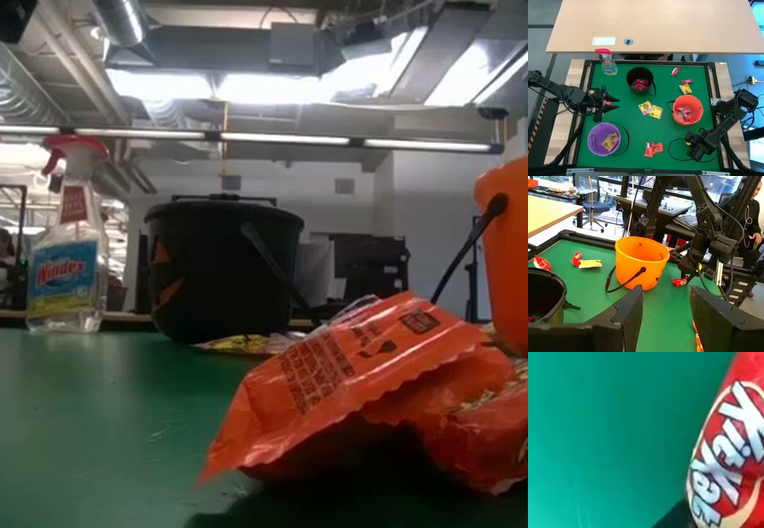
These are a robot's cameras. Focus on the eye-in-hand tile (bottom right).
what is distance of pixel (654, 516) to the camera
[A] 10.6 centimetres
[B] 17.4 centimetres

[A] 10.6 centimetres

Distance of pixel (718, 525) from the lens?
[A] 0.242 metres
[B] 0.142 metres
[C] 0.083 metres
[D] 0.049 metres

[C] 0.083 metres

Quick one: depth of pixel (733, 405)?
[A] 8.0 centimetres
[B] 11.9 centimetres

[A] 8.0 centimetres

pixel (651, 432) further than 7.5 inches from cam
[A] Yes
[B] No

[B] No

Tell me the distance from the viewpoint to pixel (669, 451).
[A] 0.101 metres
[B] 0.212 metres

[A] 0.101 metres

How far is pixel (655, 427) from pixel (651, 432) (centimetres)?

0.2 centimetres

